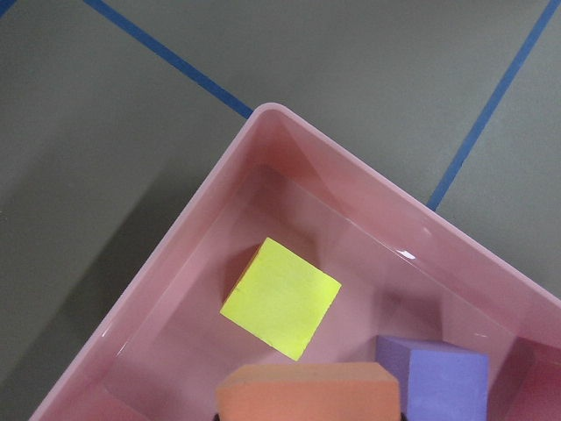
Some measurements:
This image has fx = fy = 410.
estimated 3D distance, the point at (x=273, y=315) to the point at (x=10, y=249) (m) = 0.216
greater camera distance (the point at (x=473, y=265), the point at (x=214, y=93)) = point at (x=214, y=93)
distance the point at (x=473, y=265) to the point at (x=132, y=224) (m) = 0.260
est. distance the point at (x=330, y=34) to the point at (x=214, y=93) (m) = 0.121
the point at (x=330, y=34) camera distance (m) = 0.374
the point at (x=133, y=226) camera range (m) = 0.331
